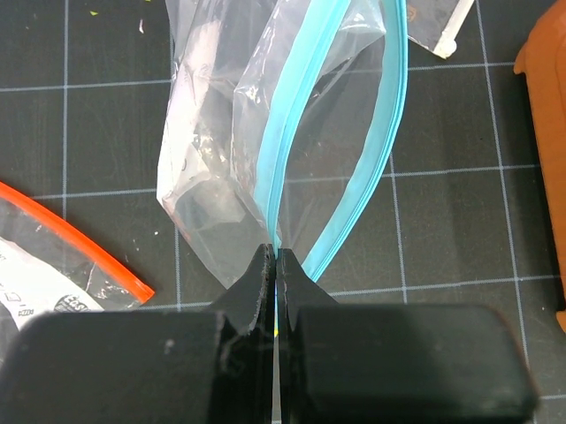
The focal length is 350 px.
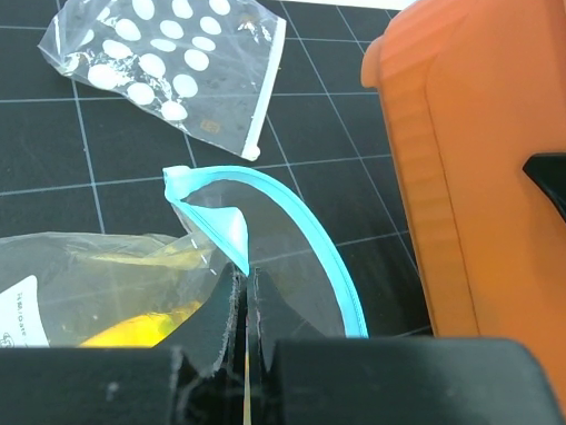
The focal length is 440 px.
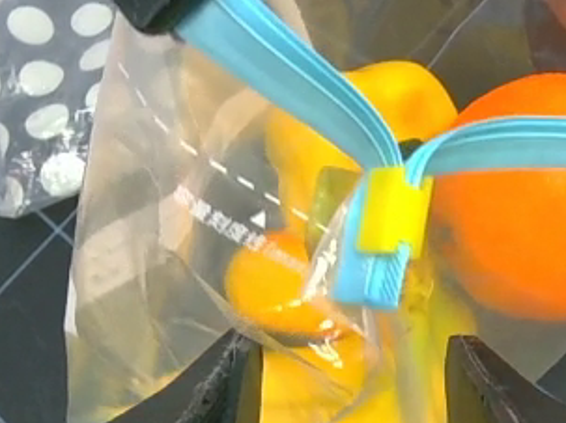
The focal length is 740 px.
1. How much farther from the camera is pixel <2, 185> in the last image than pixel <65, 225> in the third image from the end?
180 millimeters.
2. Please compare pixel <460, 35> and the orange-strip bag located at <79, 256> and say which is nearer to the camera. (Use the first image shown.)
The orange-strip bag located at <79, 256>.
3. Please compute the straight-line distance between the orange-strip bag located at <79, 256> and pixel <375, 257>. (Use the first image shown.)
262 millimeters.
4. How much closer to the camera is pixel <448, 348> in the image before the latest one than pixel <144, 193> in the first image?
289 millimeters.
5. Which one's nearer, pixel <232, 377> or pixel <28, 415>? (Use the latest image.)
Pixel <232, 377>.
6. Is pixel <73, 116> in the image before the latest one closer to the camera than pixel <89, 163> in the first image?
No.
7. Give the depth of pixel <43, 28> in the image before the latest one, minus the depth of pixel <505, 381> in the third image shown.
368 millimeters.
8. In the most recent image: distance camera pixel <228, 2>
110 millimeters.
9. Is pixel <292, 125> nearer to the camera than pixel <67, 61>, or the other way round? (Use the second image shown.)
Pixel <67, 61>.
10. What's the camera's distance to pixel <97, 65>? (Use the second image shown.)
452 millimeters.
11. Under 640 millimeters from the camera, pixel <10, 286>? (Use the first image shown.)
Yes.
